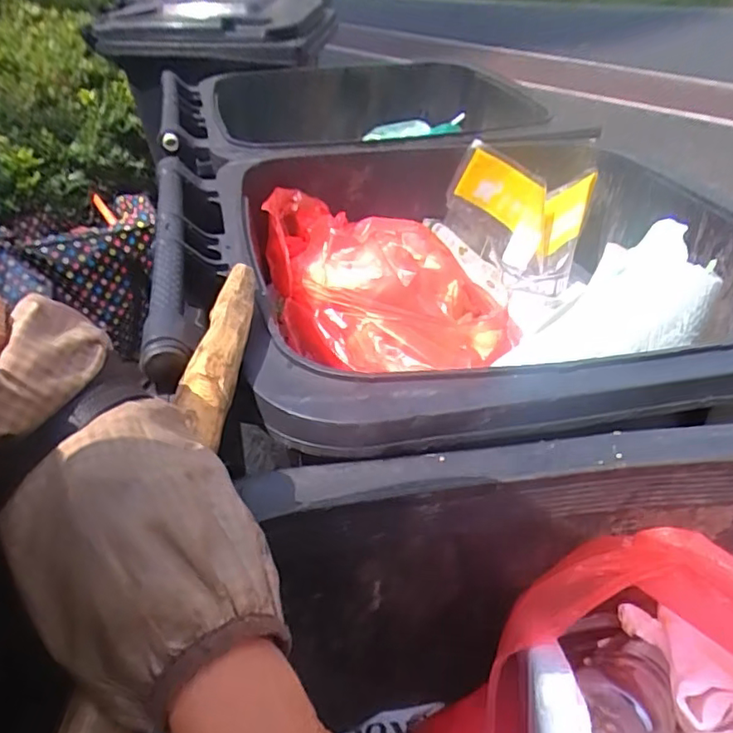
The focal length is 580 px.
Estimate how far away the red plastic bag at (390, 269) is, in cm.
73.3
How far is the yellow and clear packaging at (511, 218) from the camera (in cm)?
86.0
